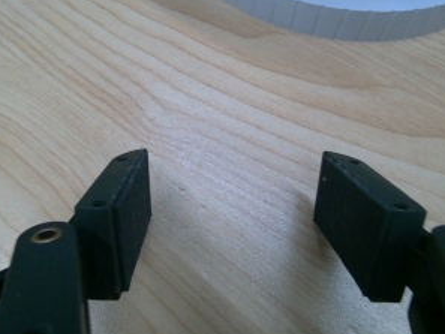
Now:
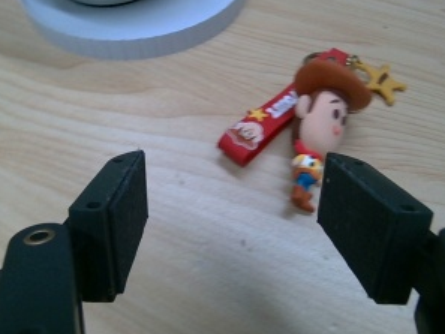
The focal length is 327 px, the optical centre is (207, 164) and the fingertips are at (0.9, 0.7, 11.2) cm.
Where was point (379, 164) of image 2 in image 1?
out of view
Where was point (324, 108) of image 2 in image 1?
out of view
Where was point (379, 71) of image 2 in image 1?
out of view
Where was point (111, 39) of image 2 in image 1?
[328, 6]
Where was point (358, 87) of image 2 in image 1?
out of view
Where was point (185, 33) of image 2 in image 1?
[430, 13]
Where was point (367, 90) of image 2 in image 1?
out of view
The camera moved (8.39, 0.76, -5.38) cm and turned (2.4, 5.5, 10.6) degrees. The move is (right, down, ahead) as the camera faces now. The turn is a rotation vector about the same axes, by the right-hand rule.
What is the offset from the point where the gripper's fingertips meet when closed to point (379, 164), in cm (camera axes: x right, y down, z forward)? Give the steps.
Match in image 1: out of view, so can't triangulate
Estimated depth ≈ 16.8 cm
Right of the camera = (x − centre x) × depth ÷ focal length = (379 − 207) × 16.8 ÷ 327 = 8.8 cm
Down from the camera = (y − centre y) × depth ÷ focal length = (164 − 164) × 16.8 ÷ 327 = 0.0 cm
Offset = (right, down, depth) − fingertips = (8.8, 0.0, 16.8) − (0.9, 0.7, 11.2) = (7.9, -0.7, 5.6) cm
Is that point where the fingertips would close? no
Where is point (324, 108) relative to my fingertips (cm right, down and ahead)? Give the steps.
Match in image 1: out of view, so can't triangulate
Estimated depth ≈ 15.4 cm
Right of the camera = (x − centre x) × depth ÷ focal length = (324 − 207) × 15.4 ÷ 327 = 5.5 cm
Down from the camera = (y − centre y) × depth ÷ focal length = (108 − 164) × 15.4 ÷ 327 = -2.6 cm
Offset = (right, down, depth) − fingertips = (5.5, -2.6, 15.4) − (0.9, 0.7, 11.2) = (4.6, -3.3, 4.2) cm
Is that point where the fingertips would close? no
